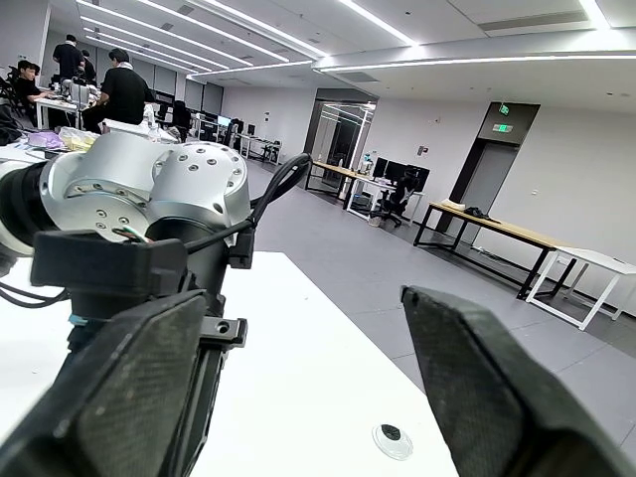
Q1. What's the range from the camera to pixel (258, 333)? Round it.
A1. 54 cm

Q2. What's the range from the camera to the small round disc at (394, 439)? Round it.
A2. 41 cm

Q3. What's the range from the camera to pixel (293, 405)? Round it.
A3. 42 cm

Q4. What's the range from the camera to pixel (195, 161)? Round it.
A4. 21 cm

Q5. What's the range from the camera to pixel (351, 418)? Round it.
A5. 42 cm

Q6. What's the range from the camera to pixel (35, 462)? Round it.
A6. 5 cm

